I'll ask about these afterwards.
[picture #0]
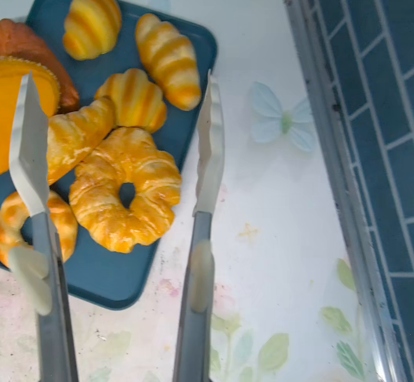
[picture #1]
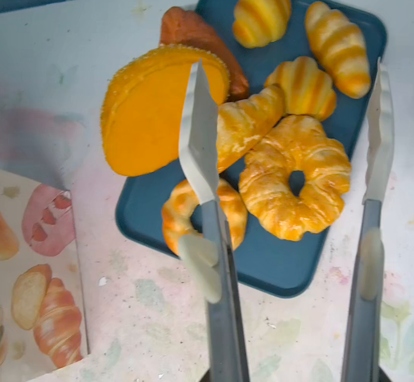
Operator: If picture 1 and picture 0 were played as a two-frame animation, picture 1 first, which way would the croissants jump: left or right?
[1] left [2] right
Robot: [1] left
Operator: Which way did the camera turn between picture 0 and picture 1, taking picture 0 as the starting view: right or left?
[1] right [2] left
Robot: [2] left
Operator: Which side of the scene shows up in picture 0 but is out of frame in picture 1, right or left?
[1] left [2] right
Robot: [2] right
